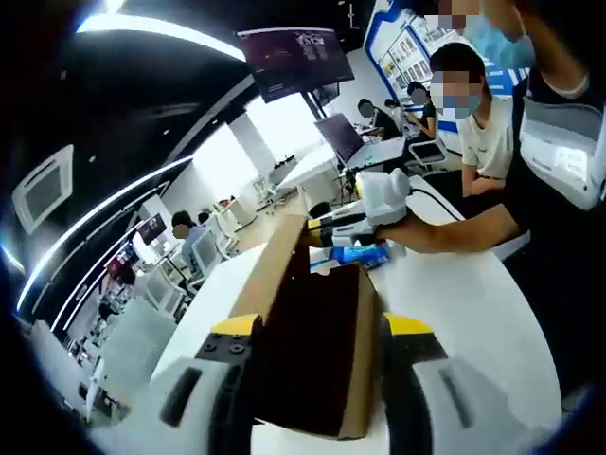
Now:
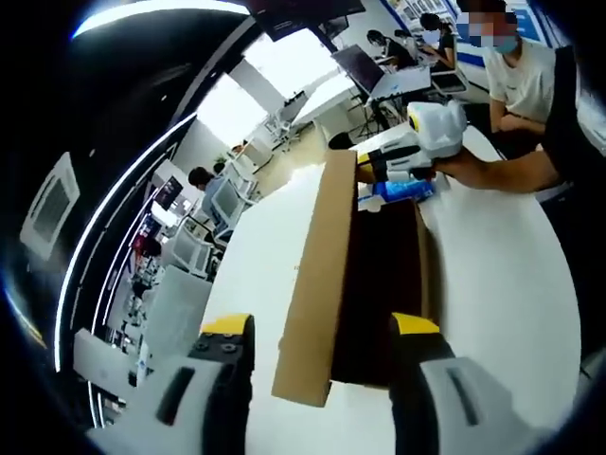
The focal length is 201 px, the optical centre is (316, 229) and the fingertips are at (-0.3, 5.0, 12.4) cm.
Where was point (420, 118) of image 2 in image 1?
[363, 187]
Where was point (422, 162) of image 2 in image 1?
[364, 229]
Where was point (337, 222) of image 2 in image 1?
[269, 280]
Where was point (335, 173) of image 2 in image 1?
[282, 236]
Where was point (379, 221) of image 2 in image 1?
[326, 283]
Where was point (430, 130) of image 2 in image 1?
[371, 198]
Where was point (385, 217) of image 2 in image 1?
[333, 279]
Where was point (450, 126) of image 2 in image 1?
[389, 193]
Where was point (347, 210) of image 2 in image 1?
[280, 270]
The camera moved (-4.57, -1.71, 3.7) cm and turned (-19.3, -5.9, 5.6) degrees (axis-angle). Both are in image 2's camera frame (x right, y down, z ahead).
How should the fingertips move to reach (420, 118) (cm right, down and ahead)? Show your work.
In image 1: (363, 187)
Lens distortion: too large to triangulate
Depth by eye: about 19.4 cm
Right of the camera: about 12.7 cm
Down from the camera: about -13.5 cm
From the fingertips = (right, down, depth) - fingertips = (12.7, -13.5, 19.4) - (-0.3, 5.0, 12.4) = (13.0, -18.5, 7.0) cm
Between the fingers? no
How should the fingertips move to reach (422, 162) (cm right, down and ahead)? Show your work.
In image 1: (364, 229)
Lens distortion: too large to triangulate
Depth by eye: about 23.4 cm
Right of the camera: about 14.4 cm
Down from the camera: about -9.1 cm
From the fingertips = (right, down, depth) - fingertips = (14.4, -9.1, 23.4) - (-0.3, 5.0, 12.4) = (14.7, -14.1, 11.0) cm
Between the fingers? no
